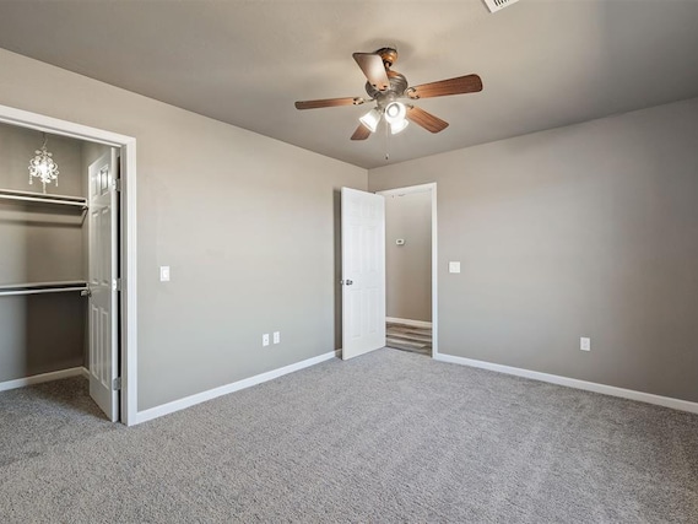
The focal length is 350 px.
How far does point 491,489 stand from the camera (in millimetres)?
1872

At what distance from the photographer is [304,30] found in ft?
6.30

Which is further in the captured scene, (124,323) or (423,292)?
(423,292)

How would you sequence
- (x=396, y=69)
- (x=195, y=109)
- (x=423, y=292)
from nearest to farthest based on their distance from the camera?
(x=396, y=69), (x=195, y=109), (x=423, y=292)

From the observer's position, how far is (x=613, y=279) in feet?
10.1

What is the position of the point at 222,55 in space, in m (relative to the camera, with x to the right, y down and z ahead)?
(-0.78, -1.27, 2.16)

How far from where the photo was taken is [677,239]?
9.17ft

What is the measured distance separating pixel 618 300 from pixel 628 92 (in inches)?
67.1

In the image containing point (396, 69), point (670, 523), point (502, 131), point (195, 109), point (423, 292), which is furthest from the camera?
point (423, 292)

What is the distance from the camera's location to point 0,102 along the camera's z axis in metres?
2.08

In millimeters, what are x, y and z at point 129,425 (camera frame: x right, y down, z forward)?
(-1625, 1209, 2594)

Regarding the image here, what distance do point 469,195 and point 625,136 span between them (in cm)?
145

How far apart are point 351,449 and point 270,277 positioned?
1.91 metres

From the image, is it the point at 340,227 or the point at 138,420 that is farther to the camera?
the point at 340,227

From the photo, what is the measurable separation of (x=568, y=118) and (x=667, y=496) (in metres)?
2.86

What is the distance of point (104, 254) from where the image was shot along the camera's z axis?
9.23ft

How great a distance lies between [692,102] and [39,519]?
4.99 meters

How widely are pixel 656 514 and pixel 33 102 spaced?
4.16 m

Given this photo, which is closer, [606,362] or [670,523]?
[670,523]

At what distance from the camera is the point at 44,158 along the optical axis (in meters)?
3.40

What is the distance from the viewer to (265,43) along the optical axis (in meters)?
2.04

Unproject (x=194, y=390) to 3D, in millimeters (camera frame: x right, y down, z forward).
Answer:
(-1324, 1106, 2999)

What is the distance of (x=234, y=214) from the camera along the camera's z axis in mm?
3292
